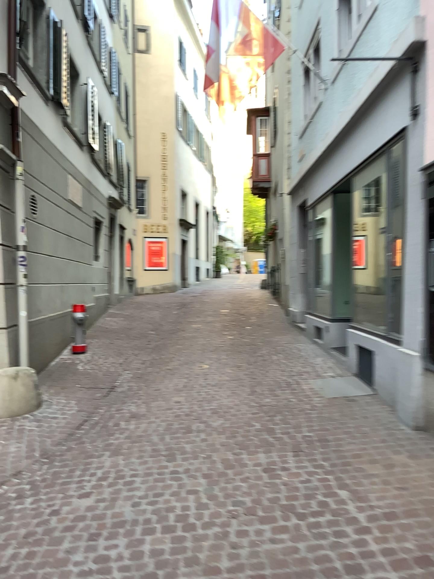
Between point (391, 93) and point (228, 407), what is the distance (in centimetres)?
334

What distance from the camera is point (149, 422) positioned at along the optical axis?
14.7 ft

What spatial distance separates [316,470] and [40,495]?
185 cm

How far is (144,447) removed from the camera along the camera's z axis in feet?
12.8

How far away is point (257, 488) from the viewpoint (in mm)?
3037

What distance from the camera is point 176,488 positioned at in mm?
3156

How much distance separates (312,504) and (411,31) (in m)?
3.70

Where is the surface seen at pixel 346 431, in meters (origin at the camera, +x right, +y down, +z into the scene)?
(1.03, 1.18, 3.85)

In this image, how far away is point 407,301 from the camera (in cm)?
403

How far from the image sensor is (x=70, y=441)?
4.18 metres

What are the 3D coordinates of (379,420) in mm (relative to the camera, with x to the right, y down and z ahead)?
(1356, 1139, 4023)

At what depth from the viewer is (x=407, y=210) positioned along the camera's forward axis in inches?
160

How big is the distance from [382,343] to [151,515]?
2.66 m

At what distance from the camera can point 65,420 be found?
4.68m

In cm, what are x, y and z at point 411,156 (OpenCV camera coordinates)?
(162, -105, 403)

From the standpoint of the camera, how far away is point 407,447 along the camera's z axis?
3.49m

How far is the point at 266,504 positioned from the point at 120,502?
0.93 meters
